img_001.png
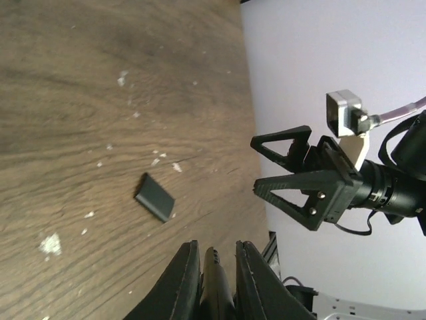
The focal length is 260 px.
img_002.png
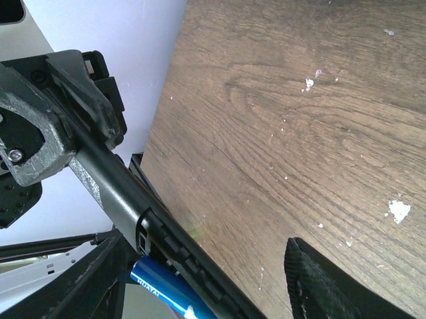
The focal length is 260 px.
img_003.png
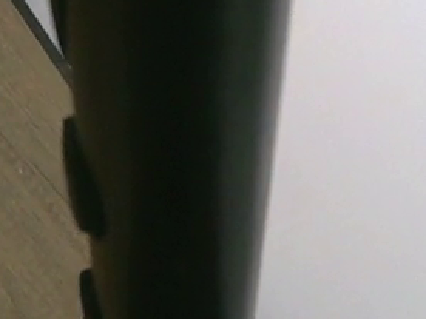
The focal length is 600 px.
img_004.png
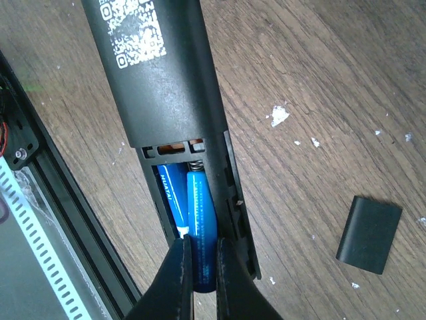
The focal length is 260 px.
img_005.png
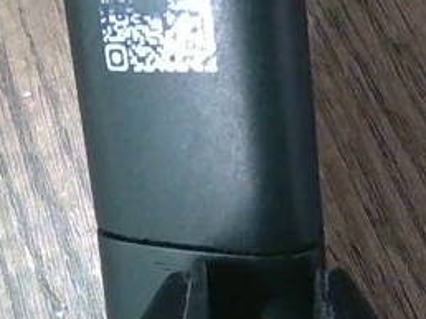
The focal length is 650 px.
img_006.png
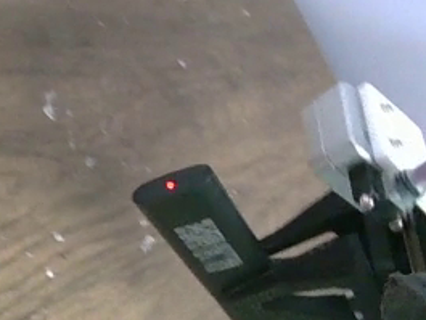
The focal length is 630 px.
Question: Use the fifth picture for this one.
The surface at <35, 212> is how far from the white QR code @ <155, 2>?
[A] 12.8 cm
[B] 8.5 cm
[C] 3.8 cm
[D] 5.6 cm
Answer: B

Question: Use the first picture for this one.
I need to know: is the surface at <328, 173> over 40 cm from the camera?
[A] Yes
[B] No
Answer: B

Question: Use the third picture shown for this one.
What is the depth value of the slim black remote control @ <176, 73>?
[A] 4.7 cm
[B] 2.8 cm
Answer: A

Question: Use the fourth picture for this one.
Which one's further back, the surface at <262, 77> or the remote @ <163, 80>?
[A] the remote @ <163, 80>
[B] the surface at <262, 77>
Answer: B

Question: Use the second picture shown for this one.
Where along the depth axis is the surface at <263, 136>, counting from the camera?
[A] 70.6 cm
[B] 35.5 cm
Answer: B

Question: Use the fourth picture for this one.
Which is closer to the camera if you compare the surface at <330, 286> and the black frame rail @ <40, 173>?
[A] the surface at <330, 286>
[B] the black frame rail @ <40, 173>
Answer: A

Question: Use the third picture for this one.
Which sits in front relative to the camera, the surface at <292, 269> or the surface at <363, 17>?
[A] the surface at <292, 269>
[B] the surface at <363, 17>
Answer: B

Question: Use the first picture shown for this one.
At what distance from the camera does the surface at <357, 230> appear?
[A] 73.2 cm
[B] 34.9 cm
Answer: A

